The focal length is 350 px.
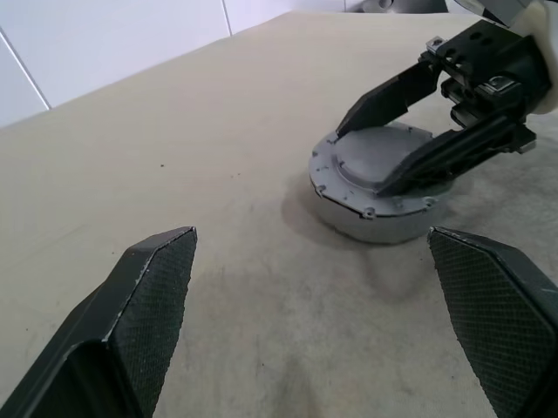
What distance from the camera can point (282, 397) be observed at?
146mm

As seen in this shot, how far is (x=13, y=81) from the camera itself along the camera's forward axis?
0.452 metres

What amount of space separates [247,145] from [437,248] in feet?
0.836

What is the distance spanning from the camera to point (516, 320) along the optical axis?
6.5 centimetres

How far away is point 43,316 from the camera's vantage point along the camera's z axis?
206mm

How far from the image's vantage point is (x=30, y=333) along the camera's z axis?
0.196 metres

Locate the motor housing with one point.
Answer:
(375, 223)

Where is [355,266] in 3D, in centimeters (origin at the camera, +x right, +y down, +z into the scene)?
(4.4, 3.2, 19.9)

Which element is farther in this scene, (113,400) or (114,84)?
(114,84)

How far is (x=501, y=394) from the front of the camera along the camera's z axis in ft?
0.229

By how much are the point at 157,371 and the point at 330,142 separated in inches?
7.75

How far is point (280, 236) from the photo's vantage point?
0.758 feet

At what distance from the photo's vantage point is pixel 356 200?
19.7 centimetres

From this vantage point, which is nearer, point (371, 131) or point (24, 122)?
point (371, 131)

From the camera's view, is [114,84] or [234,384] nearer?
[234,384]

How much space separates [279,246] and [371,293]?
0.222ft

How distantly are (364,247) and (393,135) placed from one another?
79 millimetres

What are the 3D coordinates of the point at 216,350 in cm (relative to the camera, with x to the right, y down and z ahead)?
(-3.1, 7.0, 17.1)
